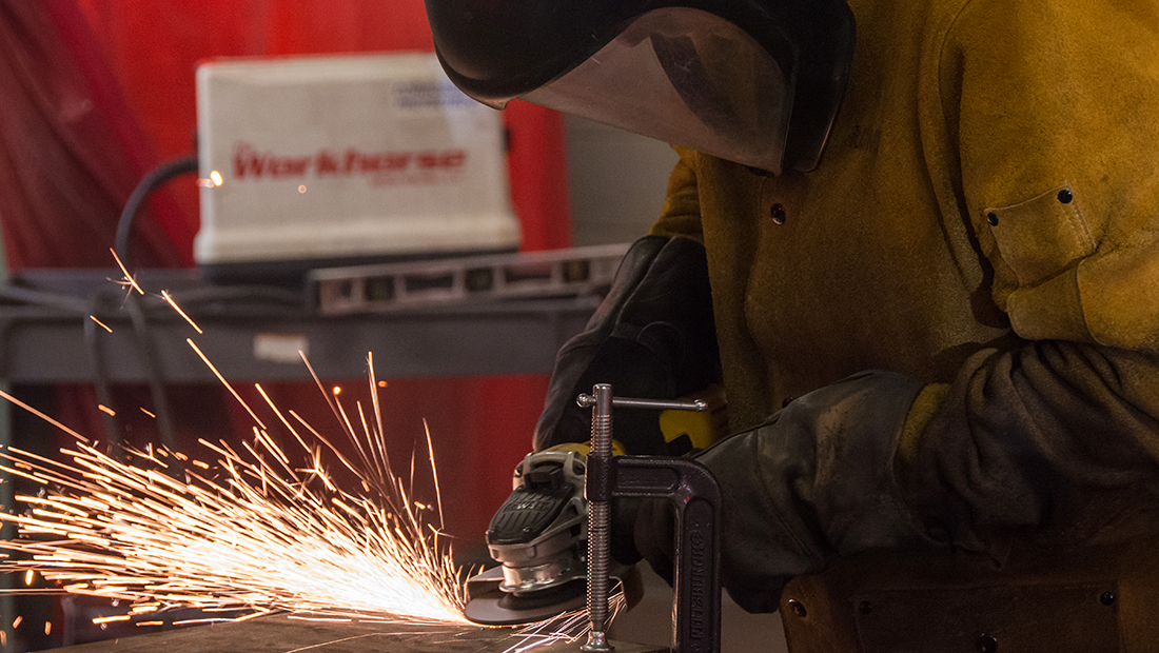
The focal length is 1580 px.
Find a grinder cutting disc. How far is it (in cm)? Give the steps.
Pixel: (518, 604)
Edges: (467, 601), (586, 599)
Size in the image = √((586 - 467)² + (601 - 599)²) = 119 px
Actual size ≈ 10.8 cm
Depth = focal length × actual size / size in the image = 1580 × 10.8 / 119 = 143.4 cm
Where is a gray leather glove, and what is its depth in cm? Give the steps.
Pixel: (804, 490)
Edges: (668, 578), (920, 388)
Size in the image = √((920 - 668)² + (578 - 388)²) = 316 px
Actual size ≈ 25.9 cm
Depth = focal length × actual size / size in the image = 1580 × 25.9 / 316 = 129.5 cm
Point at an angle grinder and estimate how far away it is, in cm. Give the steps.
Pixel: (541, 547)
Edges: (517, 622), (568, 452)
Size in the image = √((568 - 517)² + (622 - 452)²) = 177 px
Actual size ≈ 16.2 cm
Depth = focal length × actual size / size in the image = 1580 × 16.2 / 177 = 144.6 cm
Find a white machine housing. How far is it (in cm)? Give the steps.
Pixel: (345, 164)
Edges: (200, 162), (505, 170)
Size in the image = √((505 - 200)² + (170 - 162)²) = 305 px
Actual size ≈ 46.1 cm
Depth = focal length × actual size / size in the image = 1580 × 46.1 / 305 = 238.8 cm
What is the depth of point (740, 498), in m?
1.30
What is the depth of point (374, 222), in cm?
241.7
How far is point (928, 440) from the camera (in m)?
1.26
